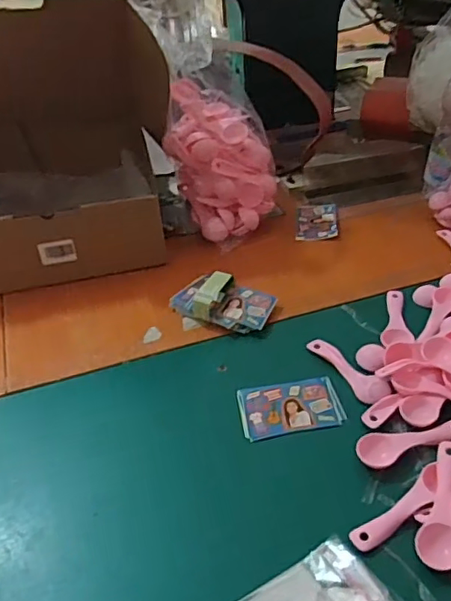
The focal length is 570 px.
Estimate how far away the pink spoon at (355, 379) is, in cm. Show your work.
Opposite edges: (306, 345), (385, 396)
Real span across the view ≈ 10.1 cm
Span in the image = sqrt((385 - 306)^2 + (396 - 345)^2) = 94 px
Depth = focal length * real span / span in the image = 570 * 10.1 / 94 = 61.2 cm
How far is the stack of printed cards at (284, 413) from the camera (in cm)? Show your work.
Opposite edges: (240, 417), (338, 398)
Real span across the view ≈ 10.1 cm
Span in the image = sqrt((338 - 240)^2 + (417 - 398)^2) = 100 px
Depth = focal length * real span / span in the image = 570 * 10.1 / 100 = 57.6 cm
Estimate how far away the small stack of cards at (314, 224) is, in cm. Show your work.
Opposite edges: (296, 224), (338, 224)
Real span across the view ≈ 6.3 cm
Span in the image = 338 - 296 = 42 px
Depth = focal length * real span / span in the image = 570 * 6.3 / 42 = 85.5 cm
